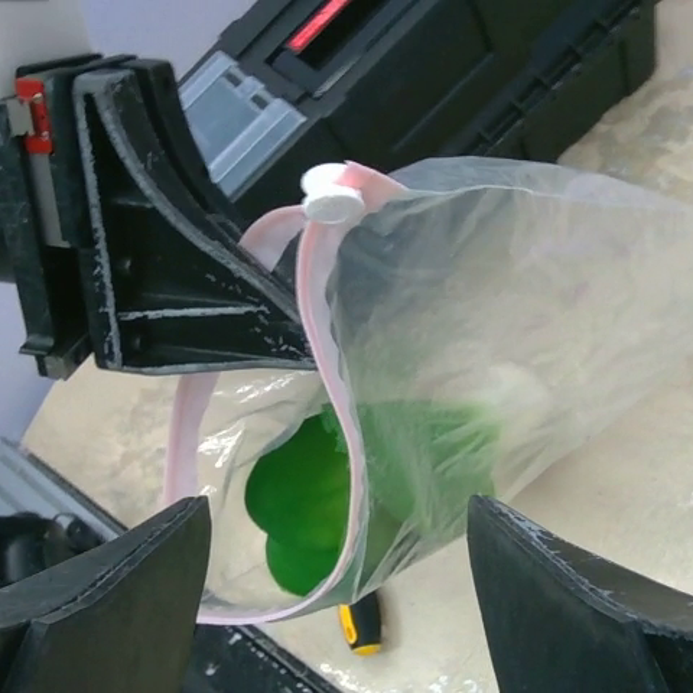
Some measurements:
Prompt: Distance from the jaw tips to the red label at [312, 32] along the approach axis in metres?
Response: 0.387 m.

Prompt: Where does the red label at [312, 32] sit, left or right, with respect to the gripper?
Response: Left.

